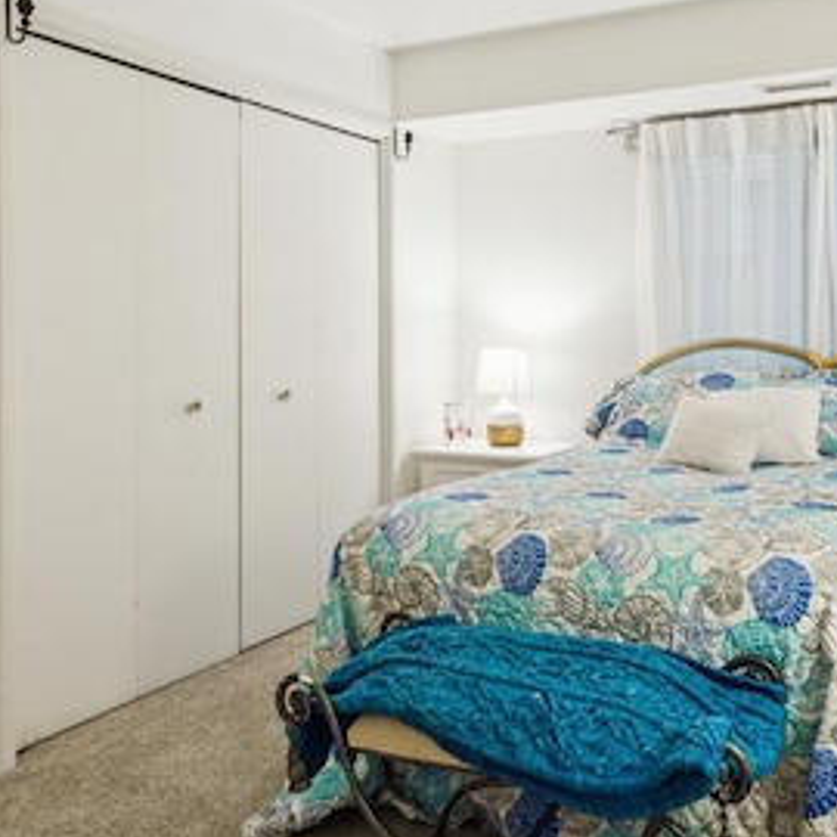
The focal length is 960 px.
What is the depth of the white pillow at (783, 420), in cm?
319.8
